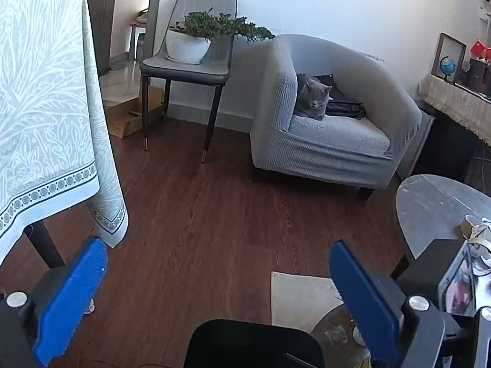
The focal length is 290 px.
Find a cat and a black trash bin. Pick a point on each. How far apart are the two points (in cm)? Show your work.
Cat: pixel (312, 101), depth ≈ 107.7 cm
Black trash bin: pixel (230, 355), depth ≈ 48.1 cm
Offset across the image ≈ 69.8 cm
Depth offset = 107.7 − 48.1 = 59.6 cm
Distance = √(offset across the image² + depth offset²) = √(69.8² + 59.6²) = 91.8 cm
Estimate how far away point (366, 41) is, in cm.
148.6
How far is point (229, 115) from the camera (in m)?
1.80
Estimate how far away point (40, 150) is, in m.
0.31
